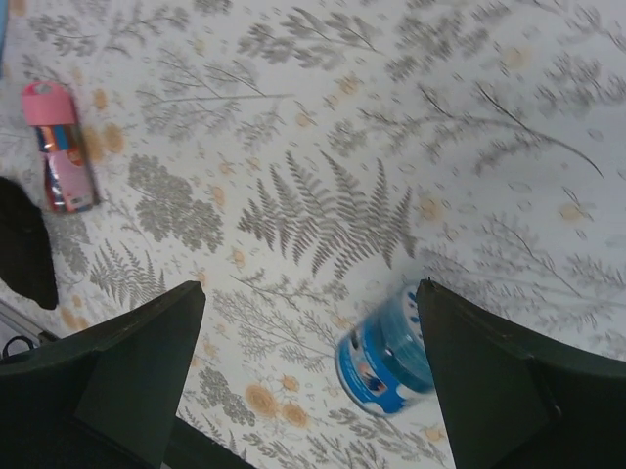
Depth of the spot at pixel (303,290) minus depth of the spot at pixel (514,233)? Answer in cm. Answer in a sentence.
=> The distance from the camera to the spot at pixel (303,290) exceeds that to the spot at pixel (514,233) by 9.6 centimetres.
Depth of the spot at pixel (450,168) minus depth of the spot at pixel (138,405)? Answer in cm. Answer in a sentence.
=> The distance from the camera to the spot at pixel (450,168) exceeds that to the spot at pixel (138,405) by 14.2 centimetres.
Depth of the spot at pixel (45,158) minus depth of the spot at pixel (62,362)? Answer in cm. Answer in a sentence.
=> The distance from the camera to the spot at pixel (45,158) exceeds that to the spot at pixel (62,362) by 31.6 centimetres.
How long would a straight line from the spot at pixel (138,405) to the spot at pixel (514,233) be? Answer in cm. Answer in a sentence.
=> The spot at pixel (138,405) and the spot at pixel (514,233) are 21.7 centimetres apart.
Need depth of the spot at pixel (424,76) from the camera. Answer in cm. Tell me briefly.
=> The spot at pixel (424,76) sits 22.7 centimetres from the camera.
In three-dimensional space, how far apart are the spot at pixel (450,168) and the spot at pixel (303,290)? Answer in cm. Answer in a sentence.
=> Going straight from the spot at pixel (450,168) to the spot at pixel (303,290) covers 15.5 centimetres.
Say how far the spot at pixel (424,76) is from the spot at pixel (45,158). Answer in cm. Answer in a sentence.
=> distance from the spot at pixel (424,76) to the spot at pixel (45,158) is roughly 37.3 centimetres
